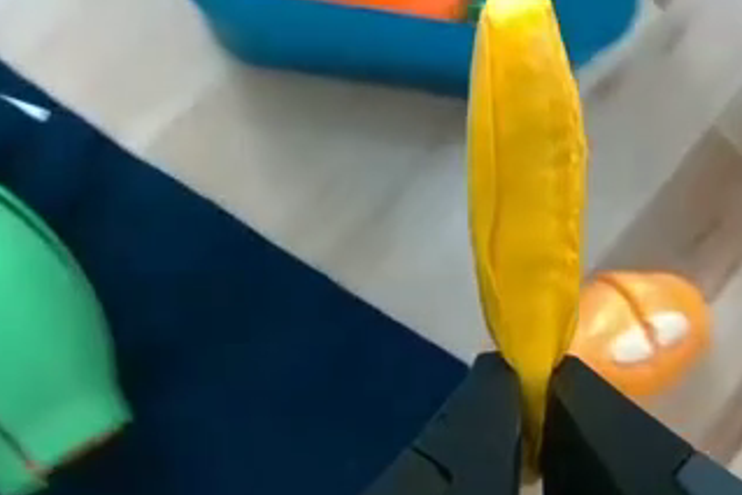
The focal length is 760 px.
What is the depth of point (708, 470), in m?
0.070
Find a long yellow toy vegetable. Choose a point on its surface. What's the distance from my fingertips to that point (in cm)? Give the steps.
Where the fingertips would meet: at (542, 393), depth ≈ 11.0 cm
Long yellow toy vegetable: at (526, 138), depth ≈ 9.5 cm
Ahead = object depth - fingertip depth = 9.5 - 11.0 = -1.5 cm
Right of the fingertips ≈ -0.3 cm
Down from the fingertips ≈ -3.5 cm
Total distance = √(ahead² + right² + down²) = √((-1.5)² + (-0.3)² + (-3.5)²) = 3.8 cm
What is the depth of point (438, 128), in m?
0.260
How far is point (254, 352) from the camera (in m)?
0.225
